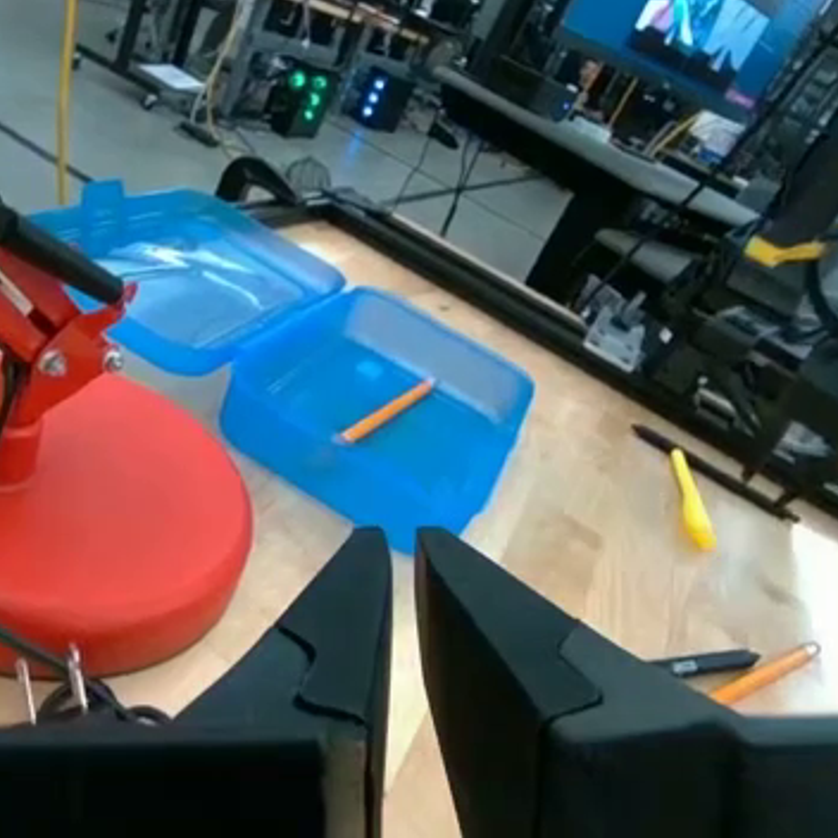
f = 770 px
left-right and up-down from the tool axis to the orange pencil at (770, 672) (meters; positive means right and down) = [0.223, 0.207]
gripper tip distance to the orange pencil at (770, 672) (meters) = 0.384
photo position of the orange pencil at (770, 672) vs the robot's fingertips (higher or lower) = lower
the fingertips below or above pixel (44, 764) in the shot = above
